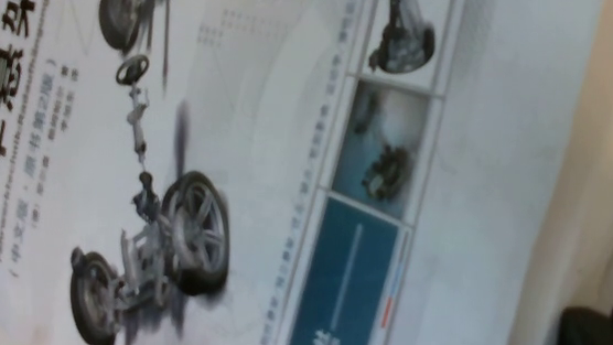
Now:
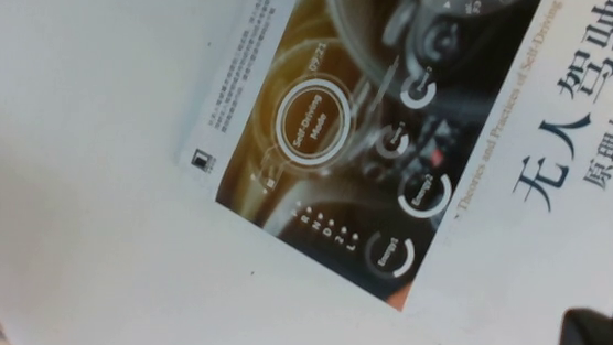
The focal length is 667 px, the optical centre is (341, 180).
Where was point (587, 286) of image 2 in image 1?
out of view
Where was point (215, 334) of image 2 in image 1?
out of view
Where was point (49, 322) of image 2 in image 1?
out of view
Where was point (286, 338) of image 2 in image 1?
out of view
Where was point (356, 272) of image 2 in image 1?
out of view
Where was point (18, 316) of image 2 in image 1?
out of view
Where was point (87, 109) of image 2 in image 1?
out of view
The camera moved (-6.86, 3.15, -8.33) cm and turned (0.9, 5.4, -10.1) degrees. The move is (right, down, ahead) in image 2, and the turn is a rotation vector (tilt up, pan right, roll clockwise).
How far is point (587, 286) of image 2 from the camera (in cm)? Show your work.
Match in image 1: out of view, so can't triangulate
Depth by eye ≈ 22.2 cm
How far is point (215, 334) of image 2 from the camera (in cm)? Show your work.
Match in image 1: out of view, so can't triangulate
Depth by eye ≈ 31.5 cm
